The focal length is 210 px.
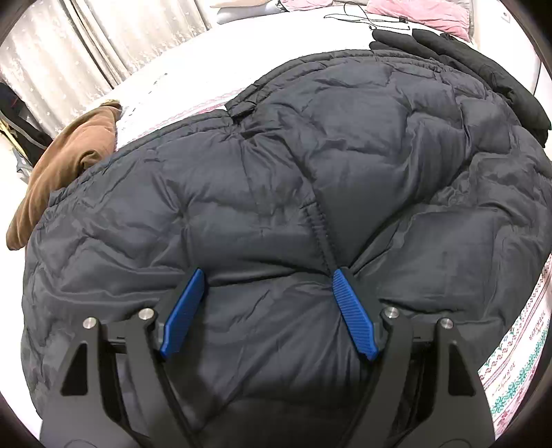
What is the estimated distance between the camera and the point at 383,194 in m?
0.11

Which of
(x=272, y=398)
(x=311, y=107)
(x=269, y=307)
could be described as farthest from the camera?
(x=311, y=107)

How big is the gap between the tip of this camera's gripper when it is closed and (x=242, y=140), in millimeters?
102

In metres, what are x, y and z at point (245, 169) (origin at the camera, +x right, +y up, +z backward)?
(-0.016, 0.034, -0.136)

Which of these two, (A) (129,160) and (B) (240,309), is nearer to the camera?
(B) (240,309)

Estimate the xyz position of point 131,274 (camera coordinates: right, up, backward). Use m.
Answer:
(-0.086, -0.033, -0.109)

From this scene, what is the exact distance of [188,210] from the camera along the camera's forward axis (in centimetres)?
12.8

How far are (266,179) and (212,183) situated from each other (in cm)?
3.5

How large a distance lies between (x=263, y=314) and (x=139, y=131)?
15.48 inches

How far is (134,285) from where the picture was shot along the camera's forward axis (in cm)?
10.8

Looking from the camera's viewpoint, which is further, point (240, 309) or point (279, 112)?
point (279, 112)

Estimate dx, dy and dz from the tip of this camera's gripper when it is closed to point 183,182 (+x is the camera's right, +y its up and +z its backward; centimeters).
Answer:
(-5.8, 6.1, -0.4)

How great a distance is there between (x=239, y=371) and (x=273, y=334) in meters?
0.03

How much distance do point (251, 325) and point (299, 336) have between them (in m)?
0.02

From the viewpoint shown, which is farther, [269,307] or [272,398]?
[269,307]

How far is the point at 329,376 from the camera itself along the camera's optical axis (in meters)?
0.08

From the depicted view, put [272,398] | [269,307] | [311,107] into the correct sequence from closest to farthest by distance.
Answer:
[272,398] → [269,307] → [311,107]

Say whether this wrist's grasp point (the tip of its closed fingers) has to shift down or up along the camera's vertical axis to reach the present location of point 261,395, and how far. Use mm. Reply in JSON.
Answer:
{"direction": "down", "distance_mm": 48}

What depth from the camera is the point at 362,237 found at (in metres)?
0.11

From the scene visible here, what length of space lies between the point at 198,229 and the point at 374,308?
10.1cm

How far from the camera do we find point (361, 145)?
124 mm

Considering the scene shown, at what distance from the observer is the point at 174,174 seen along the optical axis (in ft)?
0.46

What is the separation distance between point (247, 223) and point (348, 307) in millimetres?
70

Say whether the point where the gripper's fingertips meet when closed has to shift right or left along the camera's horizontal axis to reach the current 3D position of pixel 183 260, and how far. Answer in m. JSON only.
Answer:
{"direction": "left", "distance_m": 0.051}

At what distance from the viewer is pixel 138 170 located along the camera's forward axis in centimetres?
14.9

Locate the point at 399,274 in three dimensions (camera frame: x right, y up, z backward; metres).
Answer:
(0.074, -0.030, -0.102)

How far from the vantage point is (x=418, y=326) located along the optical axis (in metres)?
0.06
